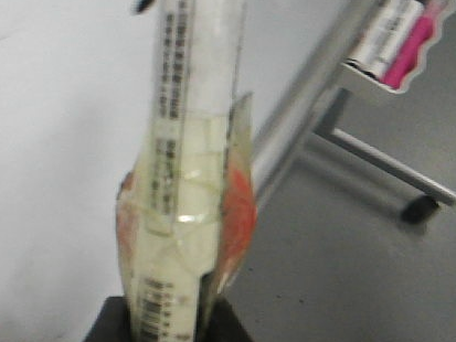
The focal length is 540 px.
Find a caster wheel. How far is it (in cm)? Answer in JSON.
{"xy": [423, 207], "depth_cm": 113.3}
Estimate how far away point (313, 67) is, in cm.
28.9
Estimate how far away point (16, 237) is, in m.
0.195
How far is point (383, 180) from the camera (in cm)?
119.7
